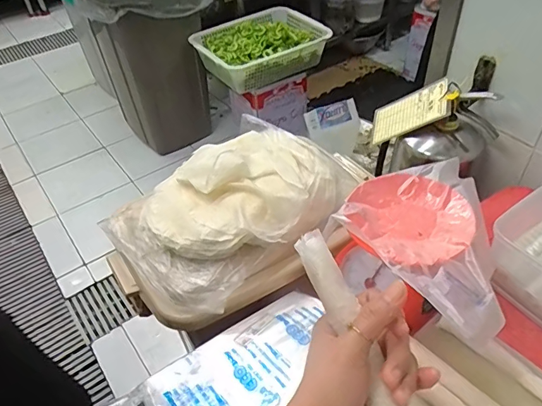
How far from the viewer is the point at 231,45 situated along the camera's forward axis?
5.217 feet

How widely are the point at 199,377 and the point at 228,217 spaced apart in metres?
0.24

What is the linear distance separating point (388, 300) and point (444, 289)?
23.6cm

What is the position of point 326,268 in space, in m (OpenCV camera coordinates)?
(0.041, 0.049, 0.336)

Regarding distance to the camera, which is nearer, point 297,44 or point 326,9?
point 297,44

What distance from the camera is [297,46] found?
156.2 centimetres

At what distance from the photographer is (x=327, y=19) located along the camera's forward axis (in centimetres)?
225.0

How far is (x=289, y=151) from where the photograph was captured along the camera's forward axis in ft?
2.66

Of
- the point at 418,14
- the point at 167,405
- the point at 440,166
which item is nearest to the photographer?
the point at 167,405

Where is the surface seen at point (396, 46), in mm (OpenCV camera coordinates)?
(744, -930, 2648)

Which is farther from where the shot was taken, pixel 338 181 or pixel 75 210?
pixel 75 210

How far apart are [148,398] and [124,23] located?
1.31 m

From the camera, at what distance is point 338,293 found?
1.089ft

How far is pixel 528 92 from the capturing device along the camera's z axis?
86.0cm

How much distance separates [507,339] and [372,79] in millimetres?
1901

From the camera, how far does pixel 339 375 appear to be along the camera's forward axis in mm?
298

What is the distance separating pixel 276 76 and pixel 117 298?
94.4cm

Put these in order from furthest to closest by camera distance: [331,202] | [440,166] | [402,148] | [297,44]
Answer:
[297,44] → [402,148] → [331,202] → [440,166]

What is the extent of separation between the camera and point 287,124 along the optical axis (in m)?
1.78

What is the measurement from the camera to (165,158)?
2.01 metres

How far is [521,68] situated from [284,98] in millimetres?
961

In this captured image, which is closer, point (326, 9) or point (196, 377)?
point (196, 377)

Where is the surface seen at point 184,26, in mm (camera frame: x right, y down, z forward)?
(-310, -630, 1596)
